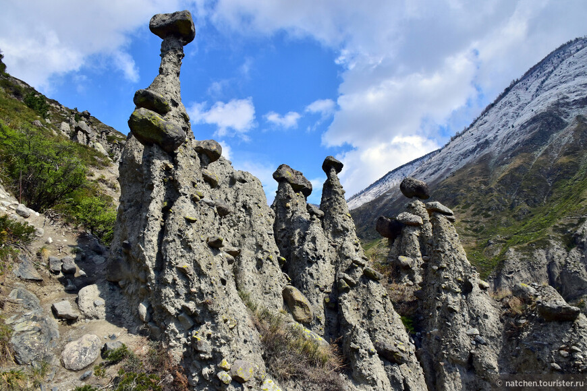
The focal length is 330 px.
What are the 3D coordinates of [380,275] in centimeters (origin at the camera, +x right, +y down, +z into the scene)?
(284, 262, 1078)

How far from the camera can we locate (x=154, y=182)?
333 inches

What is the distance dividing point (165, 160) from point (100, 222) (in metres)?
6.49

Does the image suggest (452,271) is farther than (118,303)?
Yes

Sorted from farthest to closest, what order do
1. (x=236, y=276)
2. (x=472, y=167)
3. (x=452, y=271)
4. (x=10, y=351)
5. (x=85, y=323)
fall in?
(x=472, y=167) > (x=452, y=271) > (x=236, y=276) > (x=85, y=323) > (x=10, y=351)

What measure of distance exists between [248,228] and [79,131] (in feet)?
95.9

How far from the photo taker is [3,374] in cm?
531

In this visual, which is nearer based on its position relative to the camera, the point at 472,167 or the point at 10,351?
the point at 10,351

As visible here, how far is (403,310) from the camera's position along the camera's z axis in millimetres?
11727

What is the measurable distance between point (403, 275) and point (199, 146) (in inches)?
377

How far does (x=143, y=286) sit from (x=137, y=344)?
1.24 metres

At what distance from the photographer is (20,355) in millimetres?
5859

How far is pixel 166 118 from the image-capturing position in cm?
993

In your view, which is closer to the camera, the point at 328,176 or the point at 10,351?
the point at 10,351

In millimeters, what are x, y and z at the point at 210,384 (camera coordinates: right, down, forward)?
(-1596, 3654, 6363)

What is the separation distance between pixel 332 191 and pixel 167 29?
343 inches

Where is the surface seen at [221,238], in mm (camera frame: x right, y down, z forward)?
(-1807, 1078, 8289)

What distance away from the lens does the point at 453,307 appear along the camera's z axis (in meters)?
10.4

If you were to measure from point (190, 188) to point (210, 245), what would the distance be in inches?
64.1

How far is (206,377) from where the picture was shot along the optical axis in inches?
250

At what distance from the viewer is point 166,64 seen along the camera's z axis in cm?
1150

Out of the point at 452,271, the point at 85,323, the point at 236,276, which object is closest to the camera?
the point at 85,323

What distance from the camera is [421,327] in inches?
429
